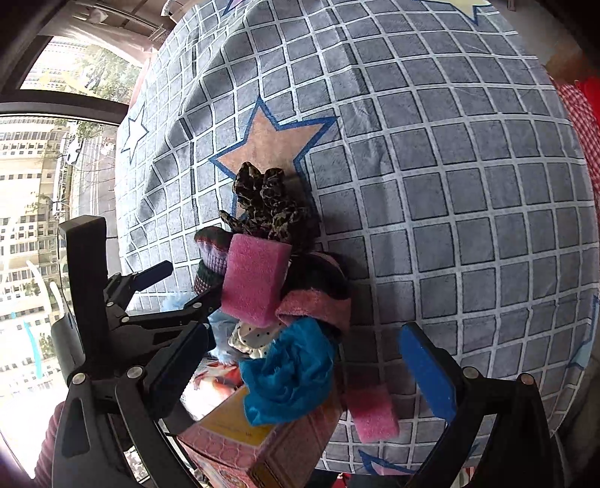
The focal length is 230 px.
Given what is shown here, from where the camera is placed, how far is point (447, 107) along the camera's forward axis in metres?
0.142

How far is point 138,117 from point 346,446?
0.665 metres

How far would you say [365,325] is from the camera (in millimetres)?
197

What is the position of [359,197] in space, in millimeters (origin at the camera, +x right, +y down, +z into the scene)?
(48, -50, 189)

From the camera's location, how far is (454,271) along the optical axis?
0.161 m

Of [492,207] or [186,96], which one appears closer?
[492,207]

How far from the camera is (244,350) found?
0.715 ft

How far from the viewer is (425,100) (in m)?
0.149

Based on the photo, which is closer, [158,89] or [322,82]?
[322,82]

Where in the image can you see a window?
(56,188)

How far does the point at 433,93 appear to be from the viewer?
5.67 inches

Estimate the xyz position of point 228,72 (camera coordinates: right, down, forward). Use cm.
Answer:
(-9.4, -23.3, 21.4)

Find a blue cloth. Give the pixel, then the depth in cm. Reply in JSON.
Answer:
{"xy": [293, 372], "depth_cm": 13.8}

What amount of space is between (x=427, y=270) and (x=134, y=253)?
17.74 inches

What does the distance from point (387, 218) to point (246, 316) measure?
0.140 metres

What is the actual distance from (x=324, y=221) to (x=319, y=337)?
10.2 cm

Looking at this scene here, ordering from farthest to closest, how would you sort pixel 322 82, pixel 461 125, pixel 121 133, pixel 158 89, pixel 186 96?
pixel 121 133, pixel 158 89, pixel 186 96, pixel 322 82, pixel 461 125

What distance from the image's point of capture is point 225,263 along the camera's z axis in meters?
0.199

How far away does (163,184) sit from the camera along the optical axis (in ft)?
0.963

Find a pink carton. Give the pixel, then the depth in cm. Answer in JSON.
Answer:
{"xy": [263, 443], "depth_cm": 11.2}
